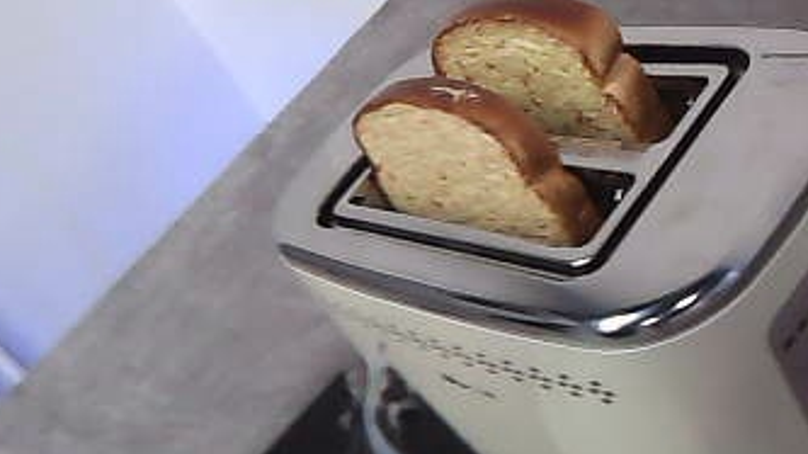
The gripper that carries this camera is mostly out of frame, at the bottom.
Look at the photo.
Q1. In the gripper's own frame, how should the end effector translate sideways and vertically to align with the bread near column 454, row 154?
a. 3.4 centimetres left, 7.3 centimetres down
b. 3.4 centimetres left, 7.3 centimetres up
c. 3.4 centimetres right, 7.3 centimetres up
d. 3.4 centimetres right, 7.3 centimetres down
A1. d

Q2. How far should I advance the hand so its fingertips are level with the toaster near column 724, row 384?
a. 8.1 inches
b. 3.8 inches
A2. a

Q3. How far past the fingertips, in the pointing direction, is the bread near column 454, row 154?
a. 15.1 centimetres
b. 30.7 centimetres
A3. b

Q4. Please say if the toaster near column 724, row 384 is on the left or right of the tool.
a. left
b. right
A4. b

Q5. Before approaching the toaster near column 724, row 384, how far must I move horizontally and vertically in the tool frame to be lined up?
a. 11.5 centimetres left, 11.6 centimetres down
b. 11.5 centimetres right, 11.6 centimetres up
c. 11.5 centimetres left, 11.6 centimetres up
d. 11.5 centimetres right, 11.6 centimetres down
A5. d

